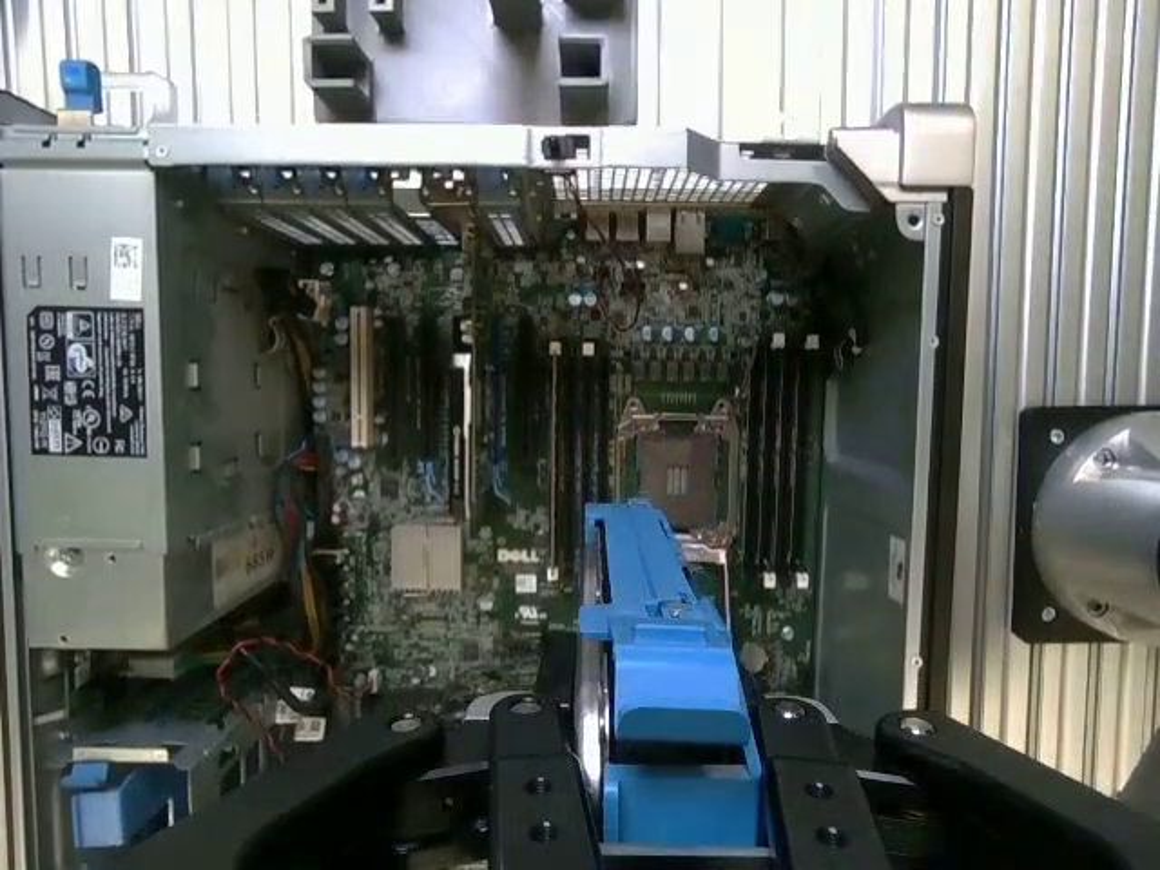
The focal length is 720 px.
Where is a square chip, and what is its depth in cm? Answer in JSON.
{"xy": [678, 463], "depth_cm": 45.6}
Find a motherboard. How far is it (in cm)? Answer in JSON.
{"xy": [497, 388], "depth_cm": 45.2}
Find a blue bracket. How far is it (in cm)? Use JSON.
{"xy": [82, 89], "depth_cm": 29.8}
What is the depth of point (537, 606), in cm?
46.5
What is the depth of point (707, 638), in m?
0.12
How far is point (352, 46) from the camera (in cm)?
41.7
